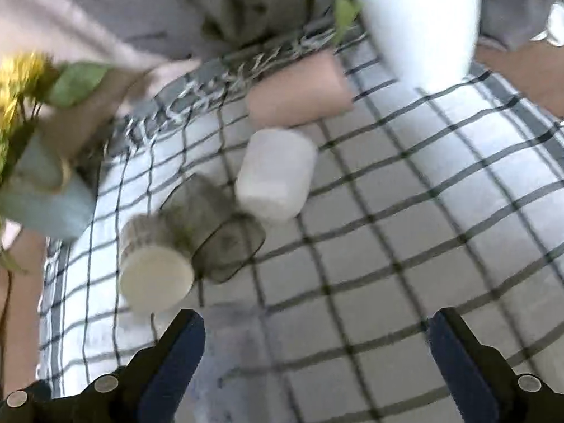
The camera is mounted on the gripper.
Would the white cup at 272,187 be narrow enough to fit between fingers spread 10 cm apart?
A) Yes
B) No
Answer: A
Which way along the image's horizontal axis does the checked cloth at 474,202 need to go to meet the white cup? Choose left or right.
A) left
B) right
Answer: A
